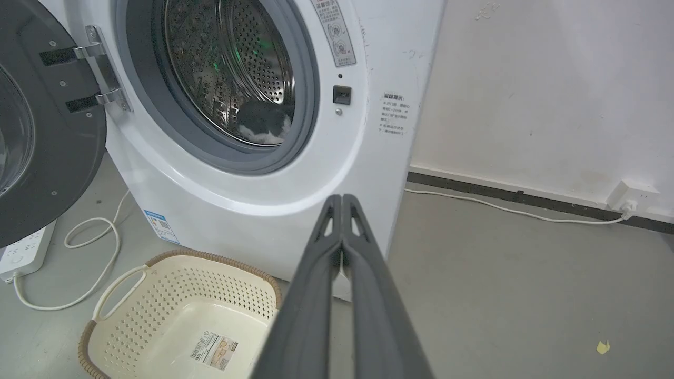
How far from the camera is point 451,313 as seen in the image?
1.923 ft

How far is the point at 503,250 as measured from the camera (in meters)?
0.72

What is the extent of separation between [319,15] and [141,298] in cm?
59.0

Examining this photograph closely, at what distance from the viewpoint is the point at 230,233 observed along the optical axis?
0.56 metres

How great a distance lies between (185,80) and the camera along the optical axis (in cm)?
50.1

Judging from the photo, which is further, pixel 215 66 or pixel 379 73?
pixel 215 66

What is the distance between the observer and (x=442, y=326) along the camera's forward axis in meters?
0.57

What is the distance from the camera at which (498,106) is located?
2.412 ft

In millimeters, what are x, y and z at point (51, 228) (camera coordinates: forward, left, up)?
(760, 885, -132)

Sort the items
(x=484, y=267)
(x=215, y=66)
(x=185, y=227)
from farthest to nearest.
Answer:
(x=484, y=267) > (x=185, y=227) > (x=215, y=66)

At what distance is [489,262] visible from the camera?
69.5 centimetres

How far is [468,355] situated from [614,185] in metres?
0.72

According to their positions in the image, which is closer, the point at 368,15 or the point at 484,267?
the point at 368,15

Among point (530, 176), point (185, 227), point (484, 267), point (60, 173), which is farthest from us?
point (530, 176)

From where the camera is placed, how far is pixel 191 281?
1.861ft

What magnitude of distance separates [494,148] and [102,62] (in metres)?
0.97

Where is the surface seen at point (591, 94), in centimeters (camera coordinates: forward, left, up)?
(64.6, -67.7, 24.3)

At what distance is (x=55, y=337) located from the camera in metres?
0.53

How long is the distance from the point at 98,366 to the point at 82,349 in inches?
1.38

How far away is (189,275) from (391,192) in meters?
0.48

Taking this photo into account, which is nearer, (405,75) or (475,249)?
(405,75)

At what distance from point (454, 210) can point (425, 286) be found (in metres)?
0.32

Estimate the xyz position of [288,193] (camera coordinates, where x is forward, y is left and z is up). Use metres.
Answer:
(0.454, 0.082, -0.013)
